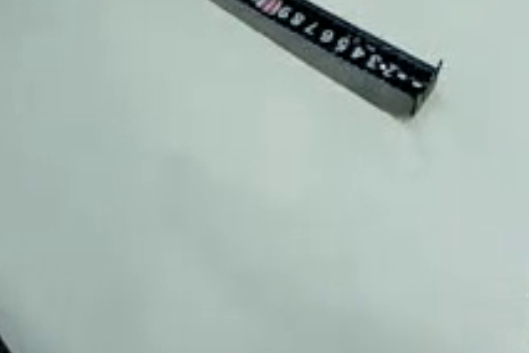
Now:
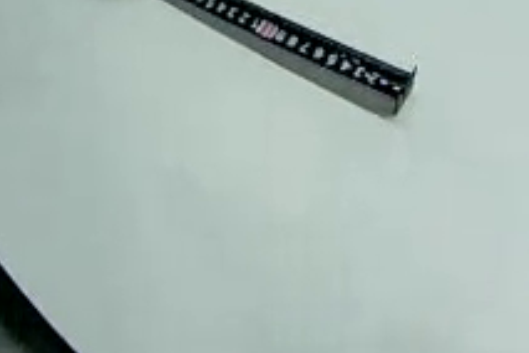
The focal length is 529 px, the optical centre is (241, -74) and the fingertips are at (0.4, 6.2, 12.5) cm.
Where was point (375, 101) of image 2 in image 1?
[391, 99]
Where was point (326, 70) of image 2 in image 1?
[336, 58]
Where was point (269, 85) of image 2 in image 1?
[271, 69]
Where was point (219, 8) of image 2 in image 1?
out of view
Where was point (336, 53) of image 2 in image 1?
[348, 37]
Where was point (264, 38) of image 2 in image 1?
[266, 14]
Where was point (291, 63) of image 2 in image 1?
[297, 47]
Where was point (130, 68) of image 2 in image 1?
[113, 40]
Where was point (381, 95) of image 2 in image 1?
[397, 93]
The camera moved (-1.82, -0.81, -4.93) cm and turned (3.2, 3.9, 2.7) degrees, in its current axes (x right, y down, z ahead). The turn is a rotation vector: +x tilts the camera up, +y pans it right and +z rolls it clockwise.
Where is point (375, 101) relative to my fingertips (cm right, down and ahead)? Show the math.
Match in image 1: (391, 99)
Lens distortion: too large to triangulate
Depth by eye ≈ 29.6 cm
Right of the camera ≈ 8.0 cm
Down from the camera ≈ 10.4 cm
Offset = (right, down, depth) - fingertips = (8.0, 10.4, 29.6) - (0.4, 6.2, 12.5) = (7.6, 4.2, 17.1) cm
If I closed now, would that point be between the fingertips? no
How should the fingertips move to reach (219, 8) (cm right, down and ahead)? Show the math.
Match in image 1: out of view, so can't triangulate
Depth by eye ≈ 36.7 cm
Right of the camera = (x - centre x) × depth / focal length = (219 - 241) × 36.7 / 529 = -1.5 cm
Down from the camera = (y - centre y) × depth / focal length = (8 - (-74)) × 36.7 / 529 = 5.7 cm
Offset = (right, down, depth) - fingertips = (-1.5, 5.7, 36.7) - (0.4, 6.2, 12.5) = (-1.9, -0.5, 24.2) cm
If I closed now, would that point be between the fingertips? no
